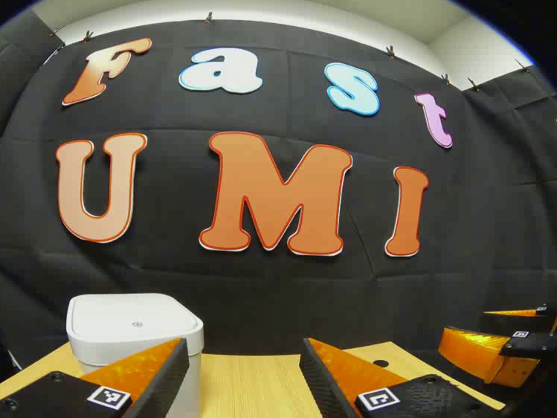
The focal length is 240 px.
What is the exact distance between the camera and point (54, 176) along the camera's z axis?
45.1 cm

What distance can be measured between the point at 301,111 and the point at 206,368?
2.788ft

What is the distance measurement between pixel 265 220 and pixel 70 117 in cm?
71.3

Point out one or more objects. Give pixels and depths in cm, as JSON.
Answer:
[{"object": "white garbage bin", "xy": [137, 335], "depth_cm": 22.6}, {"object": "wooden desktop", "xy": [259, 399], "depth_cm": 39.1}]

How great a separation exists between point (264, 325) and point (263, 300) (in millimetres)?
95

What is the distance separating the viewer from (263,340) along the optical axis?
0.592m

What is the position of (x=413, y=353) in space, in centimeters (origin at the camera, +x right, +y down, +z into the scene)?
(61.3, 66.2, 70.1)

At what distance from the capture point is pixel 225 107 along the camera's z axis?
554mm

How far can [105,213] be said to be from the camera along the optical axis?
477 mm

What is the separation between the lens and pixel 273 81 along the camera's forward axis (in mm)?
587

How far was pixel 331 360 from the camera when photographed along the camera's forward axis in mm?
103

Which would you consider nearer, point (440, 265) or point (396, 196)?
point (396, 196)

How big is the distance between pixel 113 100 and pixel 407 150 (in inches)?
35.69

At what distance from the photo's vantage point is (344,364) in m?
0.098

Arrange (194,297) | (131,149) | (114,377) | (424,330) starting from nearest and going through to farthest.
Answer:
(114,377), (131,149), (194,297), (424,330)

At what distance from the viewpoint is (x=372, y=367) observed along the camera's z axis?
9.0 centimetres

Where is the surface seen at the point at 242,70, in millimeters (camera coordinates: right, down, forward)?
(-85, -468, 579)

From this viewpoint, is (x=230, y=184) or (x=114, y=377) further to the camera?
(x=230, y=184)
